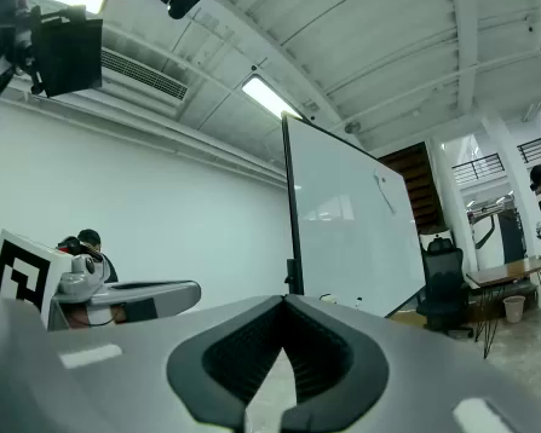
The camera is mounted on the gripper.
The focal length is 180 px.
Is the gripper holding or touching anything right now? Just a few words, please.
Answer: Nothing, it's empty
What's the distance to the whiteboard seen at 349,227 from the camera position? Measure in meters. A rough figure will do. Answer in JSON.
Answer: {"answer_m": 0.7}
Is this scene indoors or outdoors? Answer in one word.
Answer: Indoors
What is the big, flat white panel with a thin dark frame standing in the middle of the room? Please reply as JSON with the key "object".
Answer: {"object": "whiteboard"}
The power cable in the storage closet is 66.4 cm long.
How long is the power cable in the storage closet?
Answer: The power cable in the storage closet is 66.4 cm long.
